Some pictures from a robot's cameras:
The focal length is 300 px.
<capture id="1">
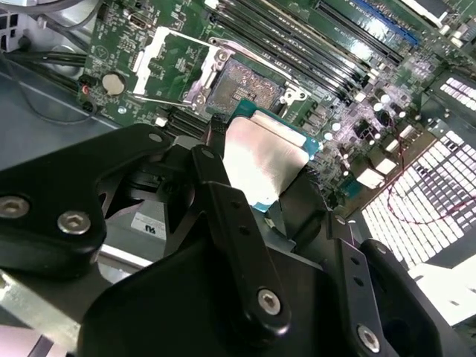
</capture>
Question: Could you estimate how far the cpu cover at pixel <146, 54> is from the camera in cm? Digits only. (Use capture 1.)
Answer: 21.8

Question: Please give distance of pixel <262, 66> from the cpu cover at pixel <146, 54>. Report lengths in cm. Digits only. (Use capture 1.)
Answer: 10.1

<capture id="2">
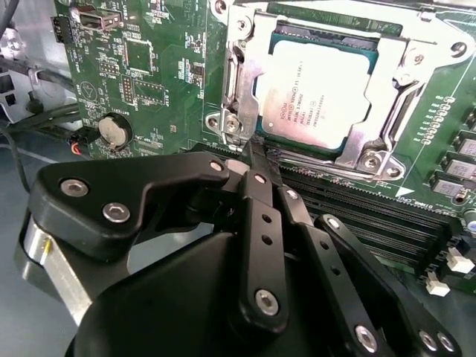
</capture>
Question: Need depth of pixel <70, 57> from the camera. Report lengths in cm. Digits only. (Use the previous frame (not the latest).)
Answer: 27.8

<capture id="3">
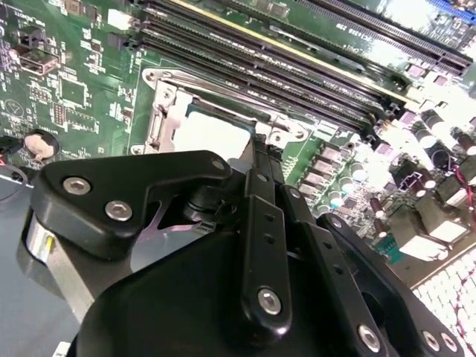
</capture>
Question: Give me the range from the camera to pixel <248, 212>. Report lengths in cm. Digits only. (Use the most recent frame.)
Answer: 9.0

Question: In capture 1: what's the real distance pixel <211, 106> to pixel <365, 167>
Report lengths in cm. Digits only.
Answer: 16.4

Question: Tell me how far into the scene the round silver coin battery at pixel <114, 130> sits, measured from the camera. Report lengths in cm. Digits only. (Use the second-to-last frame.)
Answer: 18.3

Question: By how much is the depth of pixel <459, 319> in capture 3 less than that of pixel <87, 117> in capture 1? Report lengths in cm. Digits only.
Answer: 12.0

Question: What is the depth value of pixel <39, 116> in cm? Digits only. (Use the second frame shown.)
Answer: 21.8

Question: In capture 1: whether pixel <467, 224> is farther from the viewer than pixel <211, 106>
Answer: Nope.

